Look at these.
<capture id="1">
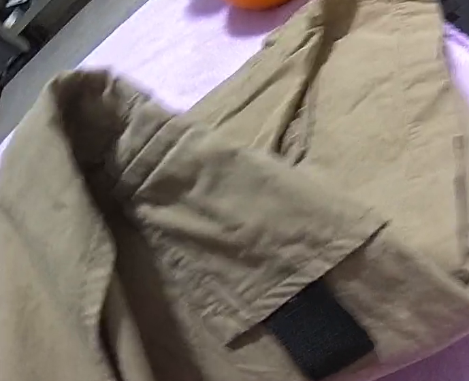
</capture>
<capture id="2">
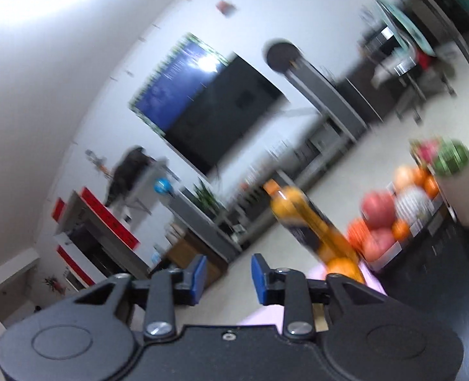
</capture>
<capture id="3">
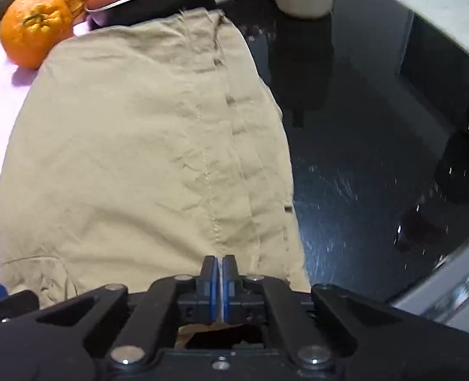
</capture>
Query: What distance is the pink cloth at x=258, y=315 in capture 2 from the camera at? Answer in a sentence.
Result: I'd say 666 mm.
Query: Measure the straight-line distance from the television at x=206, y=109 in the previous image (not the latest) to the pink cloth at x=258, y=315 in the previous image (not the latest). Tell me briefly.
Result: About 2117 mm apart.
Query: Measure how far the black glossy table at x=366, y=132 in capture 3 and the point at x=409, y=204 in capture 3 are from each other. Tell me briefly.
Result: About 64 mm apart.
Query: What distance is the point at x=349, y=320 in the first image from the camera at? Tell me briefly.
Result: Around 152 mm.
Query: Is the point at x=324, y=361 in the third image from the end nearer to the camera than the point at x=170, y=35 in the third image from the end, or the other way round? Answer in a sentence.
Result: That would be the point at x=324, y=361 in the third image from the end.
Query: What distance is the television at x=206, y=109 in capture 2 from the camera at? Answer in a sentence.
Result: I'd say 2358 mm.
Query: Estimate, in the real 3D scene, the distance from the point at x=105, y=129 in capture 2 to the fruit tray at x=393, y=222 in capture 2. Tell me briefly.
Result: Best guess: 2952 mm.
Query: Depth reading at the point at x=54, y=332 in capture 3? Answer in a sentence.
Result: I'd say 56 mm.
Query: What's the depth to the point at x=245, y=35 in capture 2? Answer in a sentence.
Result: It's about 2120 mm away.
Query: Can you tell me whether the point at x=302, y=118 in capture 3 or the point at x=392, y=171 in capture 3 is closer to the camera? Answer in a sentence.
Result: The point at x=392, y=171 in capture 3 is nearer the lens.
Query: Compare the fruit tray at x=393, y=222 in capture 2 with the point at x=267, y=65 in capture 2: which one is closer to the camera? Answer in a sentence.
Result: The nearer one is the fruit tray at x=393, y=222 in capture 2.
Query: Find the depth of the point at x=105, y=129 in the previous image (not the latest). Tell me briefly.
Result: About 2534 mm from the camera.
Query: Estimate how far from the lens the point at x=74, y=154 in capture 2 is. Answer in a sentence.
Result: I'd estimate 2653 mm.
